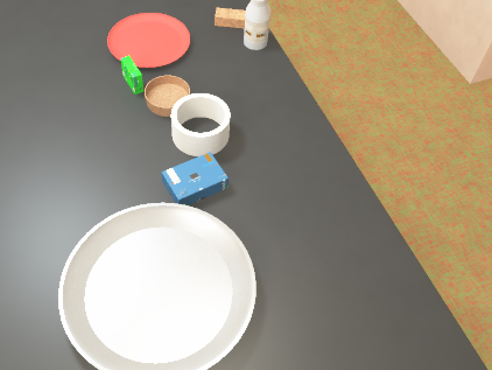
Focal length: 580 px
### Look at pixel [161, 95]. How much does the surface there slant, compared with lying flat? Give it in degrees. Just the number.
0

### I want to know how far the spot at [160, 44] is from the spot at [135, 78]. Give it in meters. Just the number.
0.13

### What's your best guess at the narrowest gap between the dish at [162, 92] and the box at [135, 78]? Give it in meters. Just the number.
0.01

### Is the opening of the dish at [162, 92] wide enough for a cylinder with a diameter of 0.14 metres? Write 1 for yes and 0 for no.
0

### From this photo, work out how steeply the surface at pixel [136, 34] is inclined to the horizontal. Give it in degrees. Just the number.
0

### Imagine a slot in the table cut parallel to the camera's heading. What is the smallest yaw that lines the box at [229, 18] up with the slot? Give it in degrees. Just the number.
90

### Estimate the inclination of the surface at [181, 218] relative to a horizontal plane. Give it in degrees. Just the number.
33

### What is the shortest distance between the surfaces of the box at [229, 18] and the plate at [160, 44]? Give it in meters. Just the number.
0.06

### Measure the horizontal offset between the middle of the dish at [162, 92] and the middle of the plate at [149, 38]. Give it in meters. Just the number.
0.15

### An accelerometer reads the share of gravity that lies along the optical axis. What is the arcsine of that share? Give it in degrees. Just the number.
54

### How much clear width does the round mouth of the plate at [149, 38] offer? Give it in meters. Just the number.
0.15

